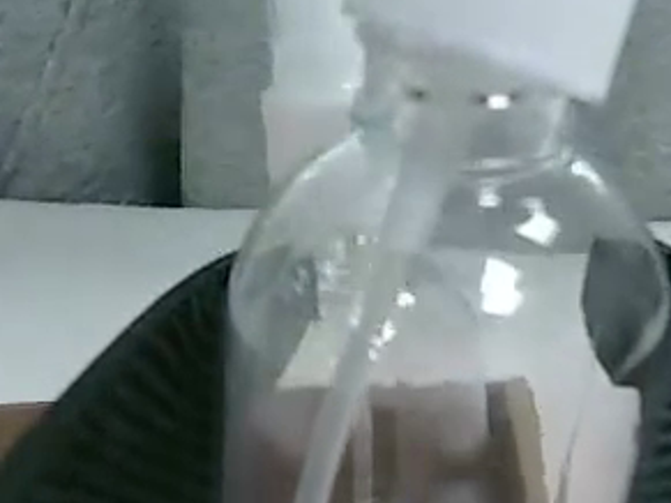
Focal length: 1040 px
<question>Of the point at 111,411 and the point at 114,188, which is a longer way from the camera?</question>
<answer>the point at 114,188</answer>
<question>From the camera's viewpoint, is the point at 250,467 closer in than the point at 19,91?</question>
<answer>yes</answer>
<question>Is the point at 74,167 more distant from the camera than 900mm?</question>
<answer>no</answer>
<question>Measure how far the point at 183,1 and the point at 74,167 are from each other.</question>
<answer>99mm</answer>
<question>Could you estimate how far the point at 54,471 is from the camera?</question>
<answer>96mm</answer>
<question>How far away does the point at 183,1 sit from the point where this was shot?</question>
<answer>428mm</answer>
